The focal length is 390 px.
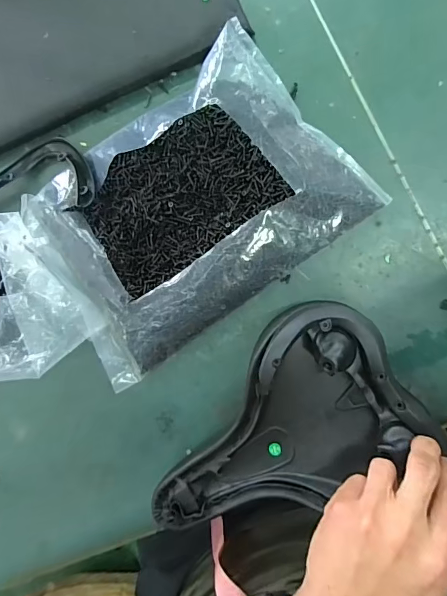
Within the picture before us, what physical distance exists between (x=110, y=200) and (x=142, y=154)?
0.06m

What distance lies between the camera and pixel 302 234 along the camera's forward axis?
14.47 inches

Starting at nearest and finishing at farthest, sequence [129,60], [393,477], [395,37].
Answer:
1. [393,477]
2. [395,37]
3. [129,60]

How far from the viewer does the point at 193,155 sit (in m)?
0.39

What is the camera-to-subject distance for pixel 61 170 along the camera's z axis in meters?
0.42

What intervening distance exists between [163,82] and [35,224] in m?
0.21

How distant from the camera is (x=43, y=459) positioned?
0.45 metres

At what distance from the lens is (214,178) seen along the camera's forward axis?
38.3 cm

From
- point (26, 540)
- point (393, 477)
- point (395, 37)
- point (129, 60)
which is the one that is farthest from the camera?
point (26, 540)

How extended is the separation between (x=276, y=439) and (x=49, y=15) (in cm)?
49.5

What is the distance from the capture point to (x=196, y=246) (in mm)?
389

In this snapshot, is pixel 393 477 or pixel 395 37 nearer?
pixel 393 477

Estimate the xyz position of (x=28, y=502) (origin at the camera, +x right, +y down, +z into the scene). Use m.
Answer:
(-0.206, 0.210, 0.454)

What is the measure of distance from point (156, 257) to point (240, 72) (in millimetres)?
197

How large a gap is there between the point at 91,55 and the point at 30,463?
0.44 m

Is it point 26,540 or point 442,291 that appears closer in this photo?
point 442,291

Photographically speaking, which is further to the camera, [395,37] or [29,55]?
[29,55]

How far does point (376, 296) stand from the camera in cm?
37.6

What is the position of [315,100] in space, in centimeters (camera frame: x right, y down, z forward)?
(9.4, -20.1, 37.2)

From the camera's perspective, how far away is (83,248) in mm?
403

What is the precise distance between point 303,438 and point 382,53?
0.37 meters

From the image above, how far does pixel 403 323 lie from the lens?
14.71 inches

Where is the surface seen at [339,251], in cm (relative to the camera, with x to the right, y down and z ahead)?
(11.3, -4.7, 37.6)
